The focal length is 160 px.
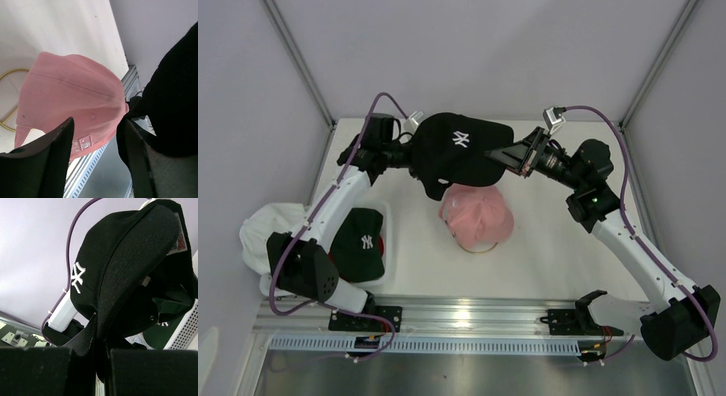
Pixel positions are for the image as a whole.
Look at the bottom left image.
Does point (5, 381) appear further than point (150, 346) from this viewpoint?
No

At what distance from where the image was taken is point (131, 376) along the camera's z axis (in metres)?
0.03

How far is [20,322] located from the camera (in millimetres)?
856

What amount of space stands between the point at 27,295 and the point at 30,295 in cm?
1.2

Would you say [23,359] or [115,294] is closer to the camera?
[23,359]

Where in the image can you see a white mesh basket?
[185,319]

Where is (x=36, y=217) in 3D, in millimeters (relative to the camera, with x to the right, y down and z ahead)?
(-260, -330, 666)

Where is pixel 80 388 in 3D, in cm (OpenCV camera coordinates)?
(-0.6, 2.7, 4.8)

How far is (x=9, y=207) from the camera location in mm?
648

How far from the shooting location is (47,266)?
749 mm

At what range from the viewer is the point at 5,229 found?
679 mm

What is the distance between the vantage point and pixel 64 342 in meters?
0.49

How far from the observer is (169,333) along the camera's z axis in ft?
1.67

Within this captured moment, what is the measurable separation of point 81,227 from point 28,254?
0.873ft

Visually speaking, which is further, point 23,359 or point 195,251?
point 195,251

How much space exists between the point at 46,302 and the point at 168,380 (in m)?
0.84

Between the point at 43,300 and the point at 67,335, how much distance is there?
0.38 meters

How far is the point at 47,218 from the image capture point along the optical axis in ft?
2.20
